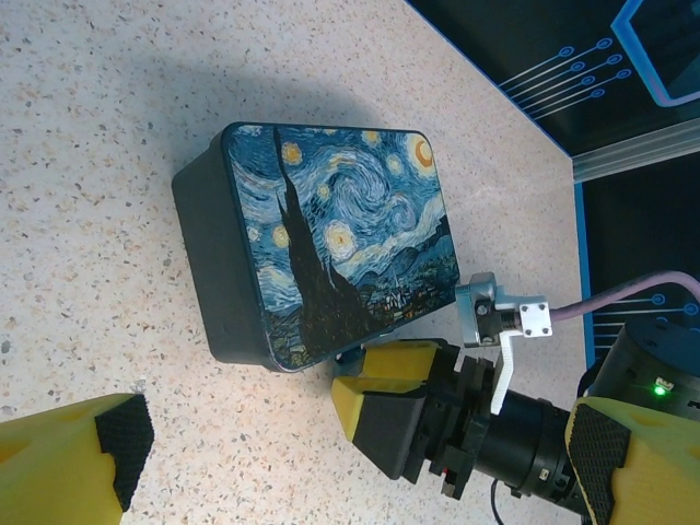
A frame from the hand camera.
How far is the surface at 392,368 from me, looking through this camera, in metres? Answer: 0.323 m
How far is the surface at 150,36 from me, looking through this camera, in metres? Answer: 0.265 m
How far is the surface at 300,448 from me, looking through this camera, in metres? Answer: 0.293 m
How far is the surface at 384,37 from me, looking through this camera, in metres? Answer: 0.430 m
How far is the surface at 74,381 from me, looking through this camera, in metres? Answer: 0.212 m
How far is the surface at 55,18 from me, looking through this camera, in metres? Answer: 0.231 m
